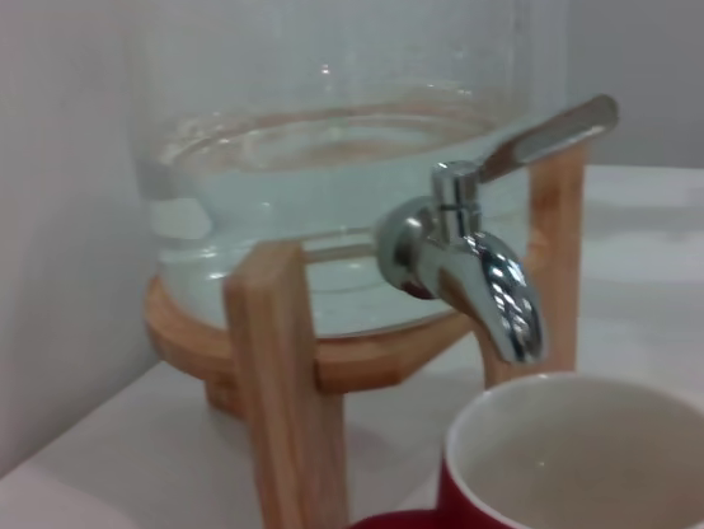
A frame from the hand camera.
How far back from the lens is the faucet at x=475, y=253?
0.217 meters
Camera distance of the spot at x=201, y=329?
0.270 meters
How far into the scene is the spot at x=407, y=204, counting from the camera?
0.237 meters
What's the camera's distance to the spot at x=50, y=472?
0.371 meters
